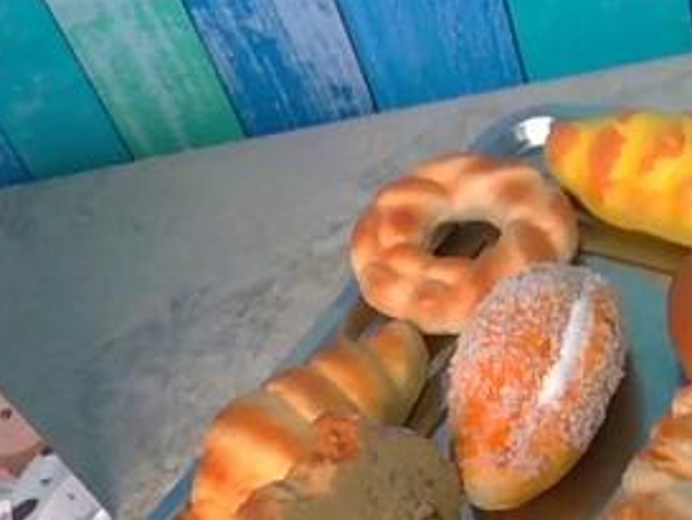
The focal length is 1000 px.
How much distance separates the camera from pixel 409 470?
0.354m

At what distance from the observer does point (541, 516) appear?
383 millimetres

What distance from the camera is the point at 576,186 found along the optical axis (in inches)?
18.96

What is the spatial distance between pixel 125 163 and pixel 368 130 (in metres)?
0.203

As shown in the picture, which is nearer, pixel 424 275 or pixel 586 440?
pixel 586 440

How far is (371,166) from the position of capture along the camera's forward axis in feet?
1.939

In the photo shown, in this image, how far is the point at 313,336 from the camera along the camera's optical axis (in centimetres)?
49.1

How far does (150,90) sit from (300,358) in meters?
0.276

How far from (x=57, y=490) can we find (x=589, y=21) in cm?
38.3

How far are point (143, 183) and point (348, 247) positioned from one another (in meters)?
0.195

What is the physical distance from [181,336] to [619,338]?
24.9cm

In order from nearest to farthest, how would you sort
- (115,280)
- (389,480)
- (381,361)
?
1. (389,480)
2. (381,361)
3. (115,280)

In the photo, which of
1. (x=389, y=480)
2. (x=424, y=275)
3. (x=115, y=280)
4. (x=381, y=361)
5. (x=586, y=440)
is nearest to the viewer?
(x=389, y=480)

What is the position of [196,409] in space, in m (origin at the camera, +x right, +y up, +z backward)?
(-0.076, -0.076, -0.494)

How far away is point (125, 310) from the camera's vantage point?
0.577 m

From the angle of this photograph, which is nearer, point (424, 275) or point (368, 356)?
point (368, 356)

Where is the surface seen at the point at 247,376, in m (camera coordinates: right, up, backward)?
(-0.050, -0.059, -0.499)

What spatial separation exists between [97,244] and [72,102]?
0.397 feet

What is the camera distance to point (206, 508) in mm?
395

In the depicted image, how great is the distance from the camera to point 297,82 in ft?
2.121

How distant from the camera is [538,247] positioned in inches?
17.93

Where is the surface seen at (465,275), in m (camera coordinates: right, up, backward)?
(0.053, -0.008, -0.455)

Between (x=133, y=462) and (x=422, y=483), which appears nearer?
(x=422, y=483)
